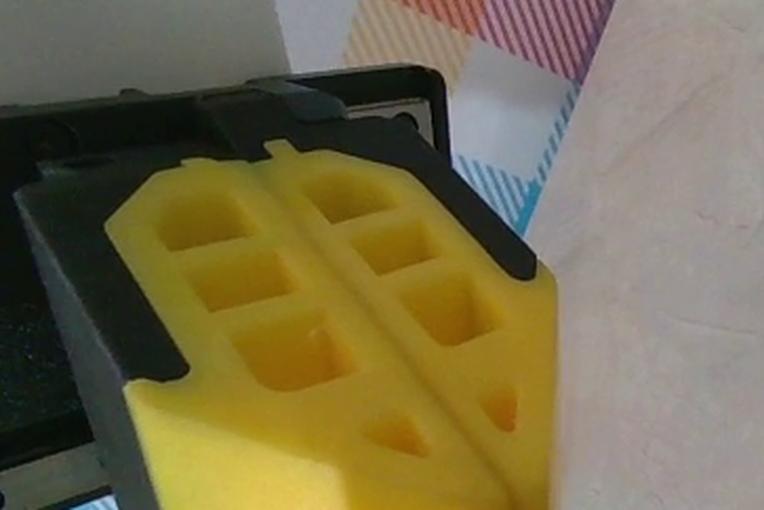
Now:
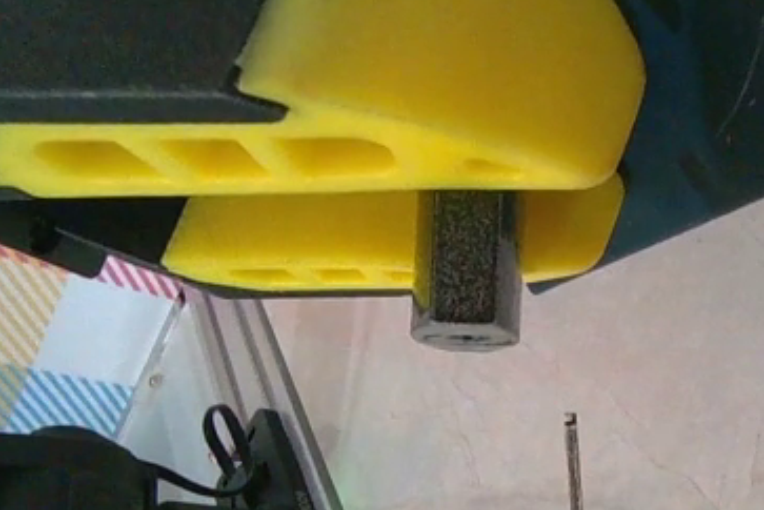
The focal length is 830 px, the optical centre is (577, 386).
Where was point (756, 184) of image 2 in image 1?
moved
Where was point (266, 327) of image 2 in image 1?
hidden
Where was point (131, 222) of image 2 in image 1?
moved
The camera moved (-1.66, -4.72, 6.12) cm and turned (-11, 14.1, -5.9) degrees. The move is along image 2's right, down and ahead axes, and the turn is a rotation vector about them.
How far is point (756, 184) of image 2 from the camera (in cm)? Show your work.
Same point in image 1: it moved, so can't triangulate
Depth by eye ~ 9.1 cm
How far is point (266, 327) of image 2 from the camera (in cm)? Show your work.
Same point in image 1: hidden, so can't triangulate
Depth by eye ~ 50.9 cm
